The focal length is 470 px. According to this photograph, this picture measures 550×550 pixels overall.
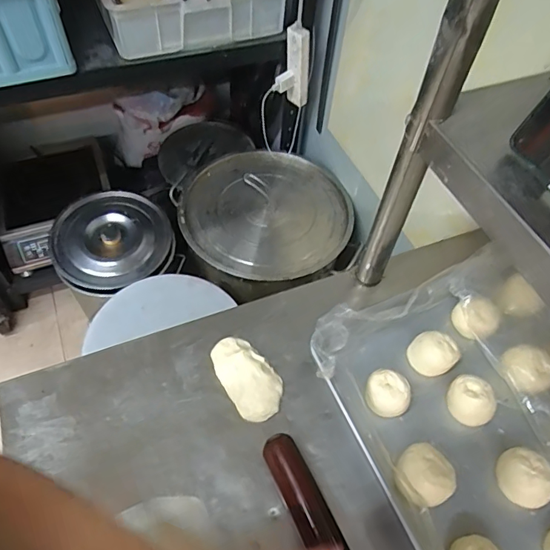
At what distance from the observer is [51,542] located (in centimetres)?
35.1

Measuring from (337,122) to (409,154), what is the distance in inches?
33.45

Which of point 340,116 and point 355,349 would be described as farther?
point 340,116

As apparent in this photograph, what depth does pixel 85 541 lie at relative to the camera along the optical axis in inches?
14.25

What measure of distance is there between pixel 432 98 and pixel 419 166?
0.078 meters

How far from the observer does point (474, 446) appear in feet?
1.875

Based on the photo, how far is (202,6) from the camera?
1007 mm

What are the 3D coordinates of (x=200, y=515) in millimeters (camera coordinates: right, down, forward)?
(-81, 259, 503)

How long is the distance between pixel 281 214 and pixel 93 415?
0.826 metres

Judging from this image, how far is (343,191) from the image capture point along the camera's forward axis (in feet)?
4.362

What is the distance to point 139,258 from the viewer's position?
126.2 centimetres

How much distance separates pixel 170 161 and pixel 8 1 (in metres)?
0.815

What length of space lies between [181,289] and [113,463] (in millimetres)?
675

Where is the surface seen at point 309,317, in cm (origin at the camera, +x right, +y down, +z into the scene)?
(4.8, 5.8, 63.9)

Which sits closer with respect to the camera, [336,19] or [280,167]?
[336,19]

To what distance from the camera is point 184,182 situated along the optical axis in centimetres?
137.3

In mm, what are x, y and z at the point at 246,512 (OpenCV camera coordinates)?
(-31, 262, 515)

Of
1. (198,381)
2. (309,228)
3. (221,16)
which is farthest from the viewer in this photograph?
(309,228)

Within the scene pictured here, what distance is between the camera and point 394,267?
0.725 meters

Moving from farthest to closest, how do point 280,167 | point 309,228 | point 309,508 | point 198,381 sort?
point 280,167, point 309,228, point 198,381, point 309,508

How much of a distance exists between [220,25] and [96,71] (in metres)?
0.297

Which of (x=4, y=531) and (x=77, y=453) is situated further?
(x=77, y=453)

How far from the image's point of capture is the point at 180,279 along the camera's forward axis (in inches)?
46.80
